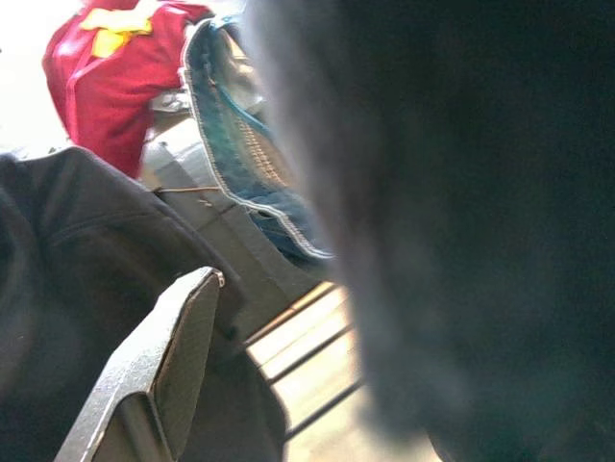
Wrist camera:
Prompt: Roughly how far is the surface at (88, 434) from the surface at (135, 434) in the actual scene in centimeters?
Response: 0.7

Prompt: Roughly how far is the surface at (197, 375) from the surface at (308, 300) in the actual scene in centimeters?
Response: 90.2

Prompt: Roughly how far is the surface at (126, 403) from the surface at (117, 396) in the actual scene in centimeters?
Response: 0.2

